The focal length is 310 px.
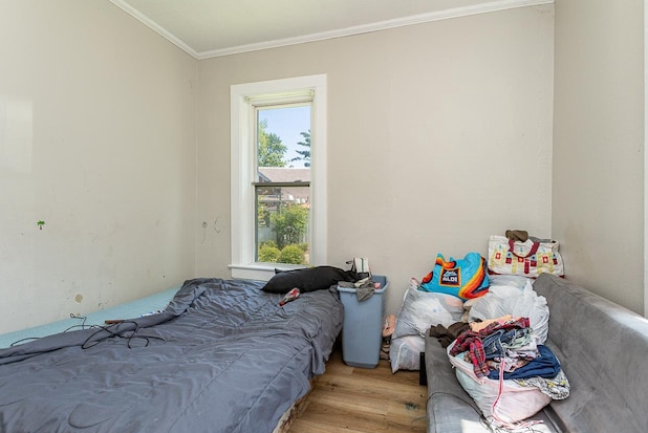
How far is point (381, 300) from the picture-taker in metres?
2.43

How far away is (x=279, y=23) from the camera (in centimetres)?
275

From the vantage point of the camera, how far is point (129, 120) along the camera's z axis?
252 centimetres

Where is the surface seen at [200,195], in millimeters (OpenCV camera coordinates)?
(-1300, -220, 3311)

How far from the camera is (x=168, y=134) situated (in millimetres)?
2927

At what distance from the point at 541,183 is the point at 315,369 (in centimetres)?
220

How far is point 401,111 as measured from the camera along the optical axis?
2.74 metres

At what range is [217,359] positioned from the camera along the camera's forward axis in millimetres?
1343

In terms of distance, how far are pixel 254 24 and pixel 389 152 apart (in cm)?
164

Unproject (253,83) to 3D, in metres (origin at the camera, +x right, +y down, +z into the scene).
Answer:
(-0.71, -1.34, 3.15)

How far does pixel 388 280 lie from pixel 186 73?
9.30 ft

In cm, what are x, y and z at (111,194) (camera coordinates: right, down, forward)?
(-160, -17, 238)

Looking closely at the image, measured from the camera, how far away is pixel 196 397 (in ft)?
3.44

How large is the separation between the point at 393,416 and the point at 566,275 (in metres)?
1.51

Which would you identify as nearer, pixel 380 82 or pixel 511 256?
pixel 511 256

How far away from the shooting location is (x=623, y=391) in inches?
40.7

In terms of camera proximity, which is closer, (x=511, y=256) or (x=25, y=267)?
(x=25, y=267)

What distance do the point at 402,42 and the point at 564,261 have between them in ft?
7.09

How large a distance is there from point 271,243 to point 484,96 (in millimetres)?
2372

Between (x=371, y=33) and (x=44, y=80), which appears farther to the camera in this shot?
(x=371, y=33)

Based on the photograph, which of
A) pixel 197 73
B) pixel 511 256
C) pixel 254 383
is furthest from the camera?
pixel 197 73

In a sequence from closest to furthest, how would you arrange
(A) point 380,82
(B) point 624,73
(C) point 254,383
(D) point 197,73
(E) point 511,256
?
(C) point 254,383 → (B) point 624,73 → (E) point 511,256 → (A) point 380,82 → (D) point 197,73

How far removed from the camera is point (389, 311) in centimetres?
282
